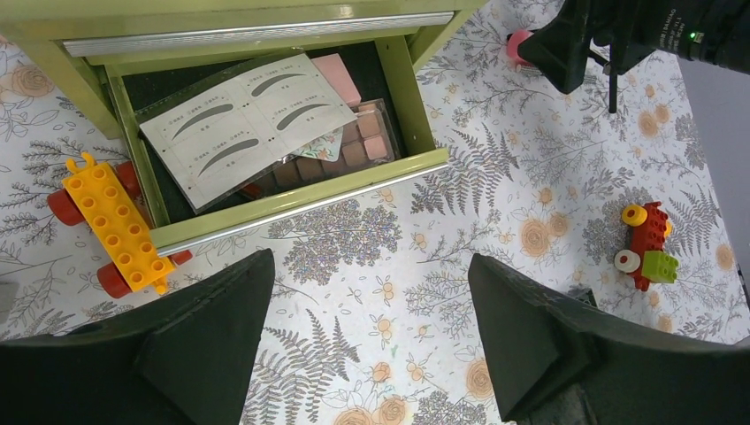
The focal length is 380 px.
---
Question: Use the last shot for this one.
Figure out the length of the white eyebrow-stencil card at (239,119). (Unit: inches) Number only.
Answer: 5.8

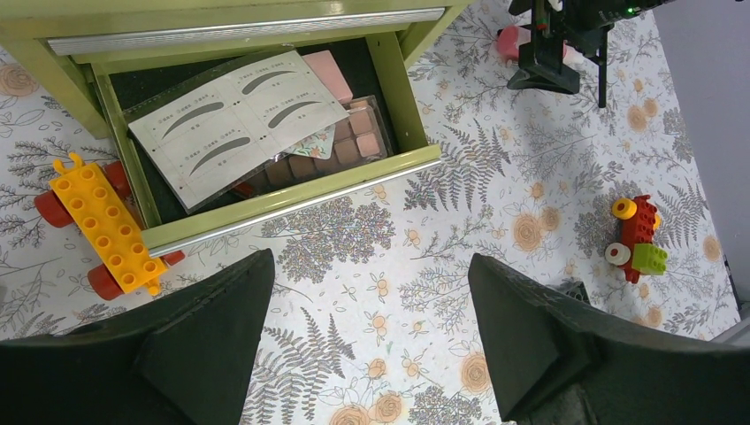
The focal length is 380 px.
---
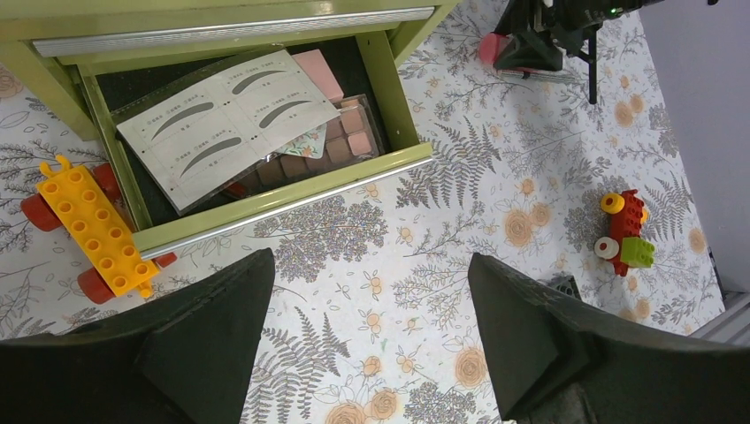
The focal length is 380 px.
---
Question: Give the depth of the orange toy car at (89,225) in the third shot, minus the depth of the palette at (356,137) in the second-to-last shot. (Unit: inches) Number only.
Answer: -3.0

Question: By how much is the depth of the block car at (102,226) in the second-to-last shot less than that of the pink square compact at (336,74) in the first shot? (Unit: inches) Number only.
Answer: 2.9

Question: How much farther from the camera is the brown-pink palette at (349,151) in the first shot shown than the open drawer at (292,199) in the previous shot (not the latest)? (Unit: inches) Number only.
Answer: 2.1

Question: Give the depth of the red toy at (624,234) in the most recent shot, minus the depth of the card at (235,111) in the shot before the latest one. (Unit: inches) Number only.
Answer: 7.6

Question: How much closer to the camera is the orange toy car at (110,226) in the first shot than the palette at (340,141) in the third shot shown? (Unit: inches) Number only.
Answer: 2.5

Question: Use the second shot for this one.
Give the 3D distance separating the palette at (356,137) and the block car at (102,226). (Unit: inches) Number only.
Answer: 8.2

